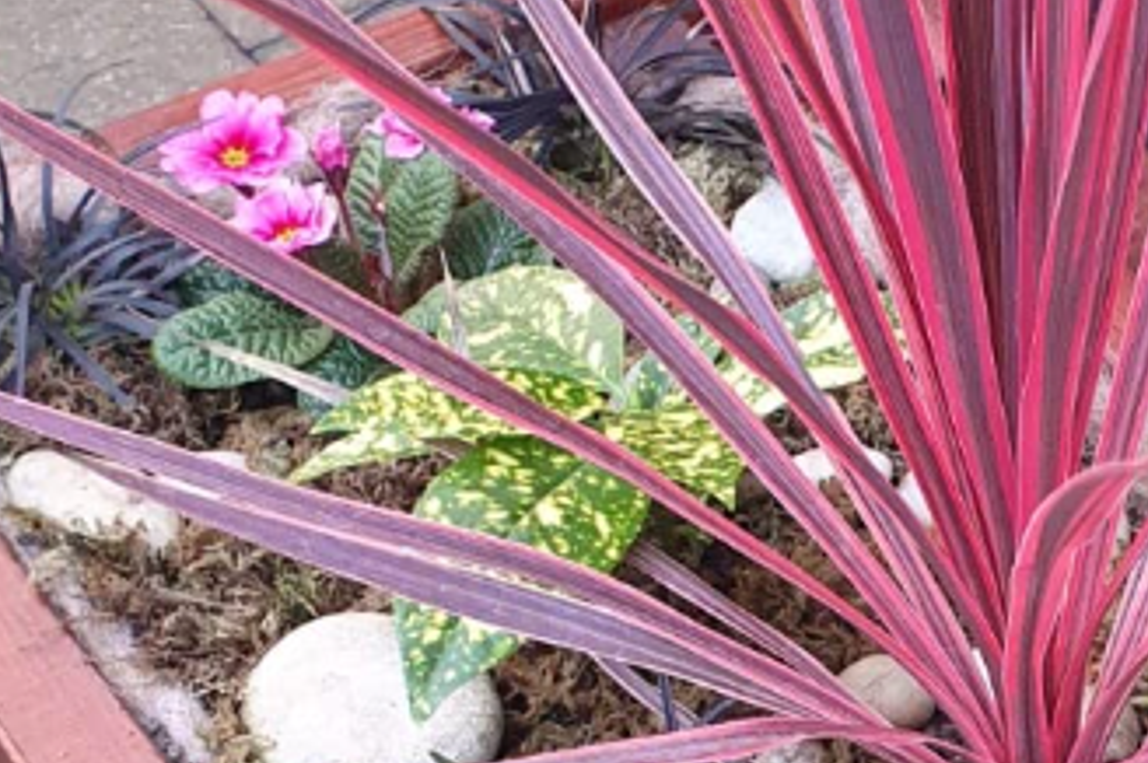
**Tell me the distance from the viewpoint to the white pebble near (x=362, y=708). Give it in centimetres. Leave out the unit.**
99.9

